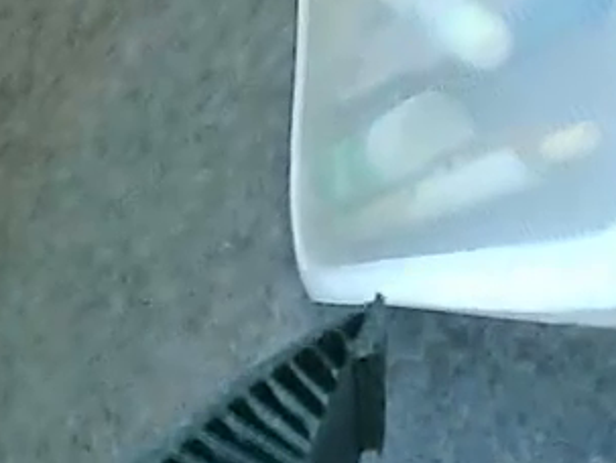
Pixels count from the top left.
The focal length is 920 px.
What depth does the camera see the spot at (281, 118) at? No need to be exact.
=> 332mm
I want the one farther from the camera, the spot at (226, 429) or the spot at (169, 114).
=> the spot at (169, 114)
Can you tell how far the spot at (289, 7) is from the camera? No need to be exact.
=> 335mm
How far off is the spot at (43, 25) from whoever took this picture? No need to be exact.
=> 411mm
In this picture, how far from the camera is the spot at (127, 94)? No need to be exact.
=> 378mm
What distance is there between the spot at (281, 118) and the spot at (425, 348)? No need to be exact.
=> 100mm
